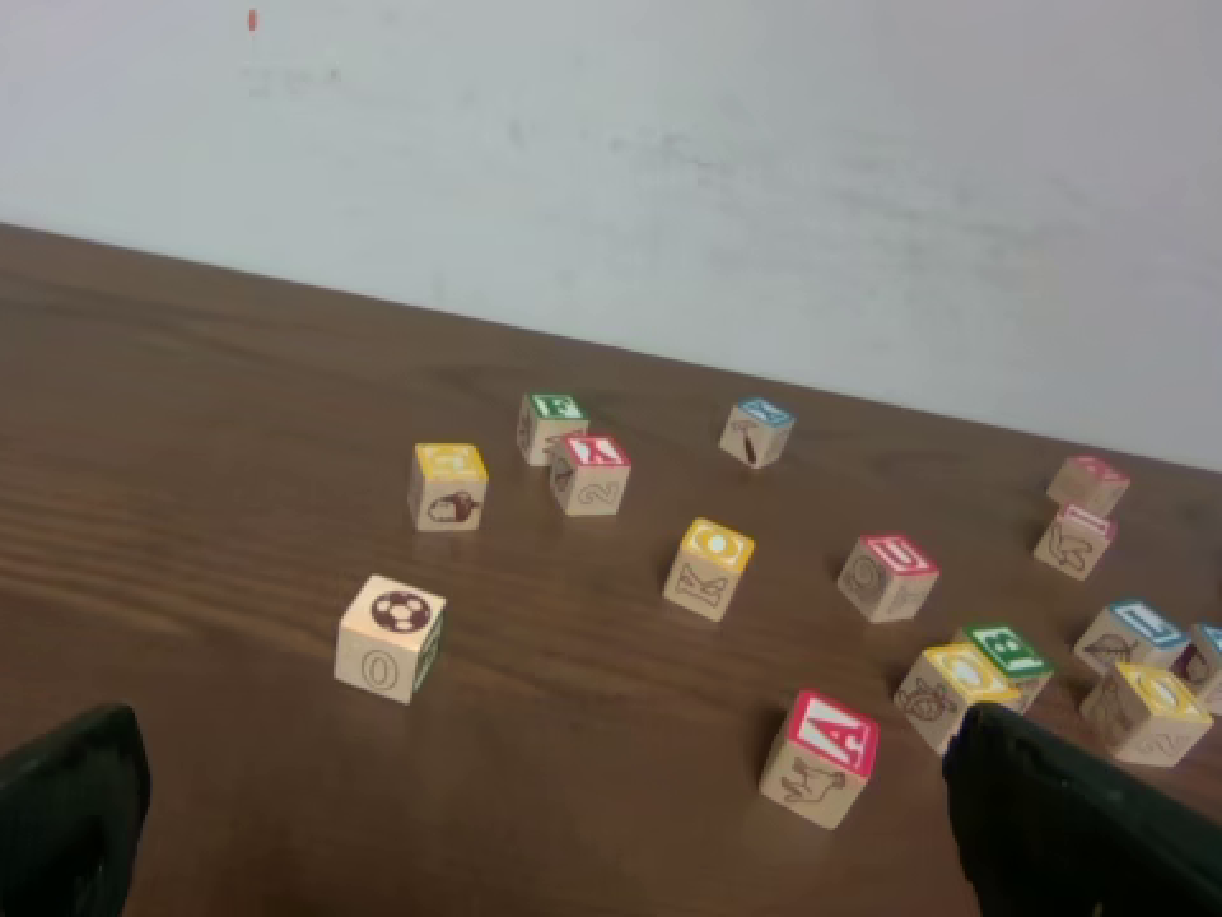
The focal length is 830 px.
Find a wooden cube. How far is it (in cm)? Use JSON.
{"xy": [821, 762], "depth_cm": 28.3}
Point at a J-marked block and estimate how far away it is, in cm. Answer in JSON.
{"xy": [714, 559], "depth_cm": 36.8}
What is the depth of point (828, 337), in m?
0.613
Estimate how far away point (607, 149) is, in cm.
54.9
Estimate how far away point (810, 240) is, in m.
0.576
